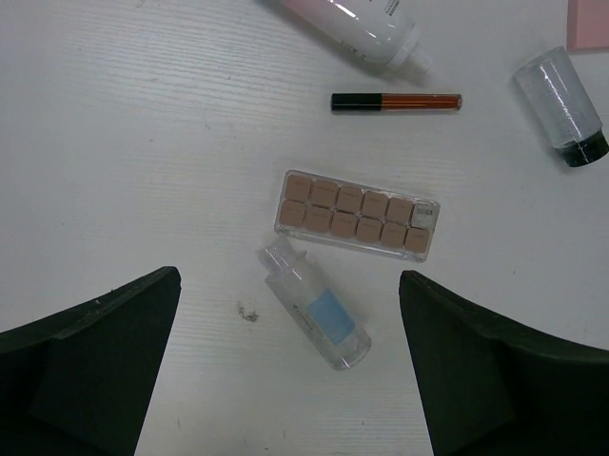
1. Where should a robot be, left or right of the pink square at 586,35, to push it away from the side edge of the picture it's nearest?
right
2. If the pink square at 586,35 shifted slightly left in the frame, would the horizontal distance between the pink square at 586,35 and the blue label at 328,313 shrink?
yes
